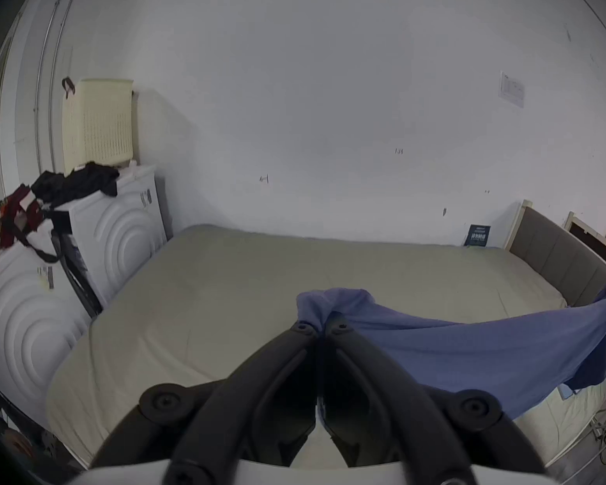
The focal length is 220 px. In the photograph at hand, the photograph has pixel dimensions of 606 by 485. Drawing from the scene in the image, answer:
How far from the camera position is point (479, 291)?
0.72 metres

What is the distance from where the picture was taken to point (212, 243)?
0.98 metres

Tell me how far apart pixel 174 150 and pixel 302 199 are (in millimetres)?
763

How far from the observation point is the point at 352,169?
3.227ft

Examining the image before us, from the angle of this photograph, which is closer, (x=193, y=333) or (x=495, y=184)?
(x=193, y=333)

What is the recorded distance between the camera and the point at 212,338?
1.855 feet

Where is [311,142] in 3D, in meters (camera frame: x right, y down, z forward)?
(0.034, -0.458, 0.942)

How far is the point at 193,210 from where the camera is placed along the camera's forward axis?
46.45 inches

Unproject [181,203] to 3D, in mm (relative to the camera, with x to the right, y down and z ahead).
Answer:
(-721, -212, 1168)

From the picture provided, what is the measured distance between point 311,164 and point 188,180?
0.69m

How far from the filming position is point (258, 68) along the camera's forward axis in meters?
0.79

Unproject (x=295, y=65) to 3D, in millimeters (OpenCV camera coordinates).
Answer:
(-50, -777, 769)

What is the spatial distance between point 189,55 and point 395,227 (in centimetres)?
143.4

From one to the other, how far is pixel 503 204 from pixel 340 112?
44.24 inches

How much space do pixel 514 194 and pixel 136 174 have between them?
2.10m

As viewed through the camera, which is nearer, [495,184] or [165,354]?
[165,354]

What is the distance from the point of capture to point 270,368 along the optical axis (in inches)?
2.74

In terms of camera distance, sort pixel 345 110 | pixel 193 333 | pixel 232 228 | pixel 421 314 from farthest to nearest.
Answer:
pixel 232 228
pixel 345 110
pixel 421 314
pixel 193 333

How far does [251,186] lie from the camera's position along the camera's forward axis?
107.6 centimetres

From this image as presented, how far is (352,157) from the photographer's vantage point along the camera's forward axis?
957 millimetres

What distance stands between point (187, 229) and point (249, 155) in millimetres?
503

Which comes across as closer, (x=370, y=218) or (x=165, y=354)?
(x=165, y=354)

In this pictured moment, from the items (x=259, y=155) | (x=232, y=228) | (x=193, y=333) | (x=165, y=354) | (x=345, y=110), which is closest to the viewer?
(x=165, y=354)
